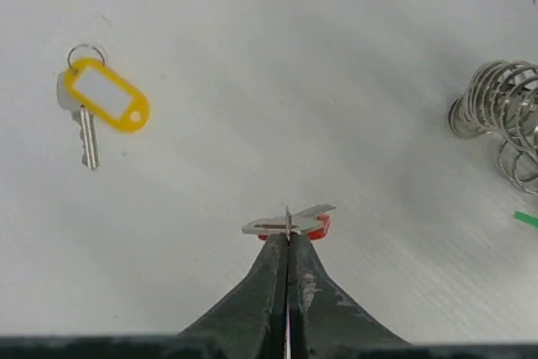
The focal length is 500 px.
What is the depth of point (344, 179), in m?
0.240
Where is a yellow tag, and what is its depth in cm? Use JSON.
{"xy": [93, 84], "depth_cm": 25.1}
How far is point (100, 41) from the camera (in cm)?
25.6
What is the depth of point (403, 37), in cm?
24.2
